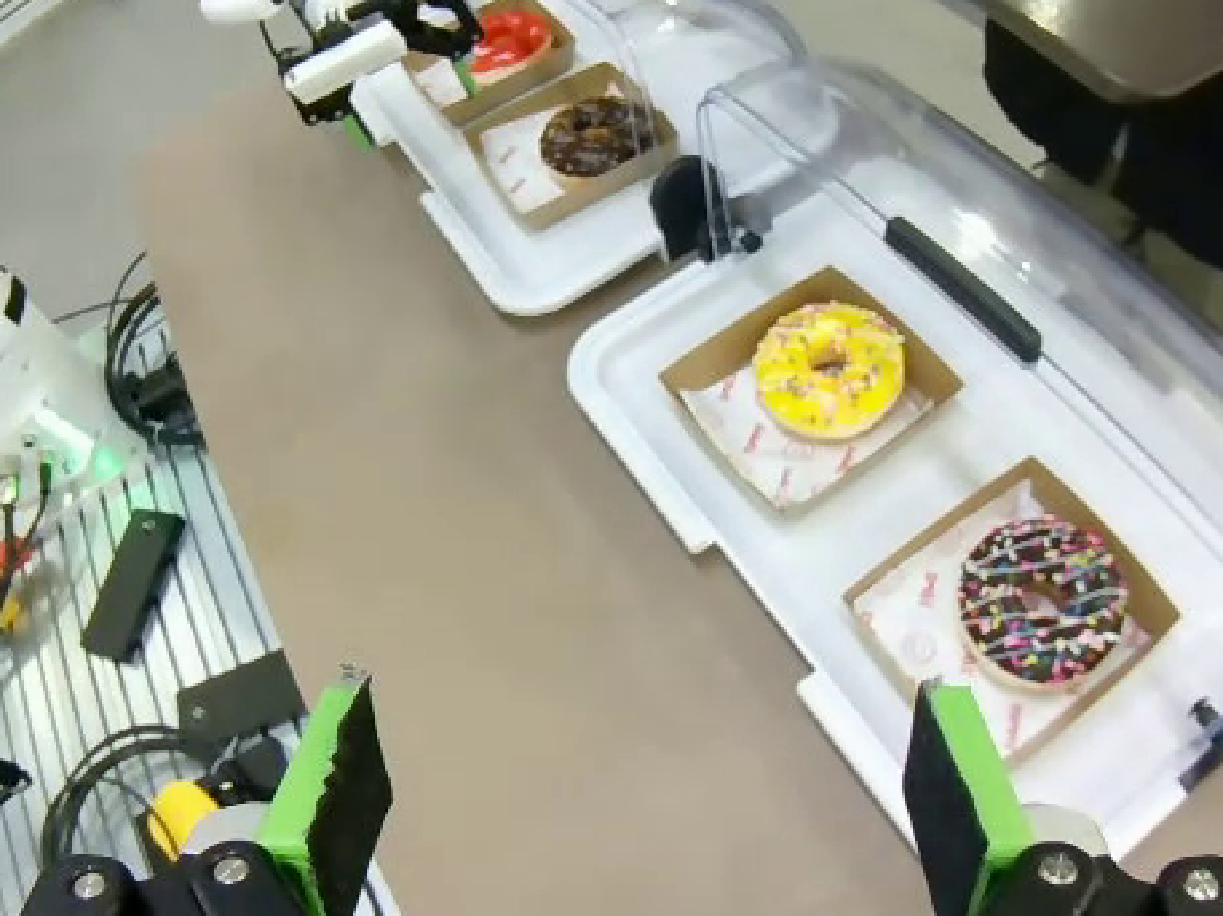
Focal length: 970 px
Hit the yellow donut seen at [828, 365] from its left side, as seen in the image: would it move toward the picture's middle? No
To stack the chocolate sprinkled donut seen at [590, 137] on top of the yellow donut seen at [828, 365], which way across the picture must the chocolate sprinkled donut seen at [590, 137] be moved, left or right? Right
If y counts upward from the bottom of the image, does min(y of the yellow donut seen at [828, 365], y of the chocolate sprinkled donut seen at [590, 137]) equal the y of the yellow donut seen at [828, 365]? Yes
